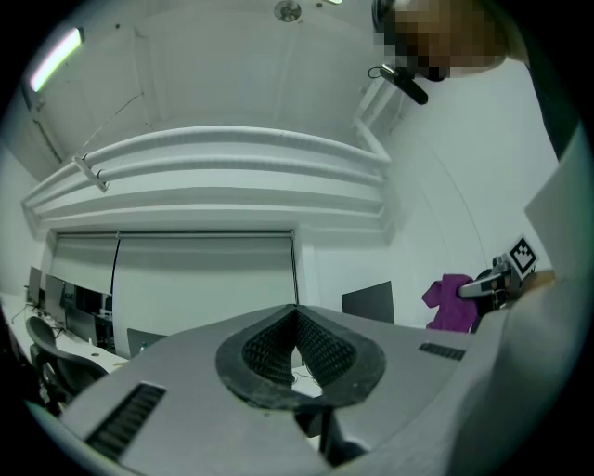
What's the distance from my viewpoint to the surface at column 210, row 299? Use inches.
36.2 in from the camera.
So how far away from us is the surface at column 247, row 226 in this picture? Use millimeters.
Somewhere near 1107 mm.
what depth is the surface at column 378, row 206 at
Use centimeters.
That's 148.3 cm.
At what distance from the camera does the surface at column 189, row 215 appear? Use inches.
Around 35.3 in.
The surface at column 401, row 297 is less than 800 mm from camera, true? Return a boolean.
false
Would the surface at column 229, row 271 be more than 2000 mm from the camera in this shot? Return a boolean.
false
